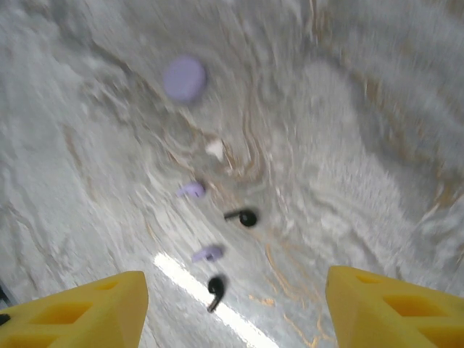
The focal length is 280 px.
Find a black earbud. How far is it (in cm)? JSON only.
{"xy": [216, 288], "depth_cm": 26.0}
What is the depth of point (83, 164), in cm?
35.3
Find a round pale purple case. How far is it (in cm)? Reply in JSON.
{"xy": [184, 80], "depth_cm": 29.3}
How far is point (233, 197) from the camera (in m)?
0.28
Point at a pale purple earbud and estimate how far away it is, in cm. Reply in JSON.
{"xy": [196, 190], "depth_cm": 27.9}
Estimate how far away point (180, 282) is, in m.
0.28
